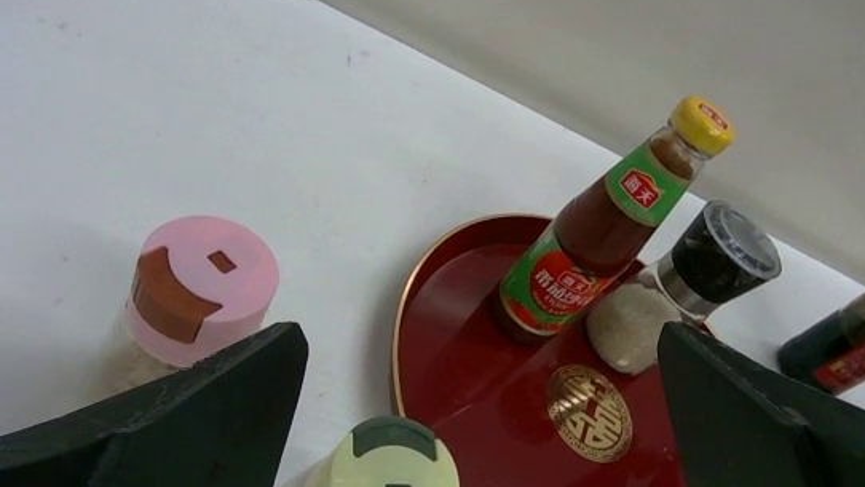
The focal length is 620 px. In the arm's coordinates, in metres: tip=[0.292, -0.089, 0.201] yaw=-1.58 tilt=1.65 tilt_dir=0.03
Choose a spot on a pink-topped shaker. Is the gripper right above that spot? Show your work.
Pink-topped shaker: at (208, 273)
Where the gripper would land: (352, 473)
Gap right in the picture ≈ -0.063 m
Gap up in the picture ≈ 0.057 m
Picture right, in the arm's axes = (cos(yaw), sin(yaw)) = (cos(-1.58), sin(-1.58)) = (-0.009, -1.000)
Picture up, in the arm's axes = (-sin(yaw), cos(yaw)) = (1.000, -0.009)
Move = gap right × picture right + gap up × picture up = -0.063 × (-0.009, -1.000) + 0.057 × (1.000, -0.009) = (0.058, 0.062) m
Goal = tip + move = (0.292, -0.089) + (0.058, 0.062) = (0.350, -0.027) m
Length of the move = √(0.058² + 0.062²) = 0.085 m
Lined up (within 0.02 m)? 0.085 ≥ 0.02, so no
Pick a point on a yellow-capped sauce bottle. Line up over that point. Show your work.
Yellow-capped sauce bottle: at (600, 230)
Where the gripper would land: (352, 473)
Gap right in the picture ≈ 0.113 m
Gap up in the picture ≈ 0.167 m
Picture right, in the arm's axes = (cos(yaw), sin(yaw)) = (cos(-1.58), sin(-1.58)) = (-0.009, -1.000)
Picture up, in the arm's axes = (-sin(yaw), cos(yaw)) = (1.000, -0.009)
Move = gap right × picture right + gap up × picture up = 0.113 × (-0.009, -1.000) + 0.167 × (1.000, -0.009) = (0.166, -0.115) m
Goal = tip + move = (0.292, -0.089) + (0.166, -0.115) = (0.458, -0.204) m
Length of the move = √(0.166² + (-0.115)²) = 0.202 m
Lined up before moving (within 0.02 m)? 0.202 ≥ 0.02, so no
